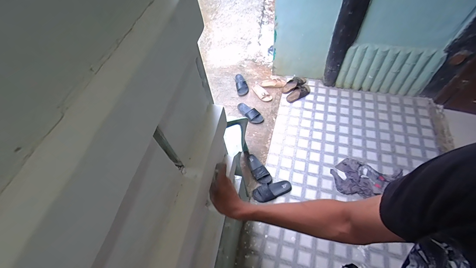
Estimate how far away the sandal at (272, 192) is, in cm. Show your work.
Opposite edges: (252, 195), (292, 187)
True size ≈ 29.3 cm
Size in pixels = √((292 - 252)² + (195 - 187)²) = 41 px
Focal length ≈ 220 px
Distance from the camera = focal length × true size / size in pixels = 220 × 29.3 / 41 = 157.2 cm
